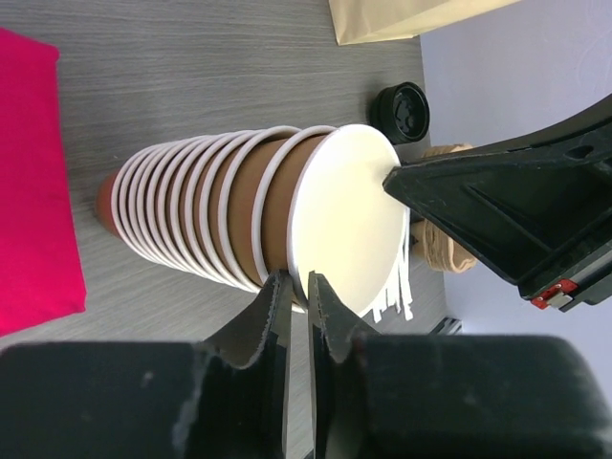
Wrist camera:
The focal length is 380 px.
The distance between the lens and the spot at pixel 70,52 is 30.0 cm.
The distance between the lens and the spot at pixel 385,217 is 19.8 cm.
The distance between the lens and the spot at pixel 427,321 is 75.5 cm.
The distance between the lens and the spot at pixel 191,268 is 20.9 cm.
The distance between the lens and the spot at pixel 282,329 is 9.1 cm.
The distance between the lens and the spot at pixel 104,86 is 31.9 cm.
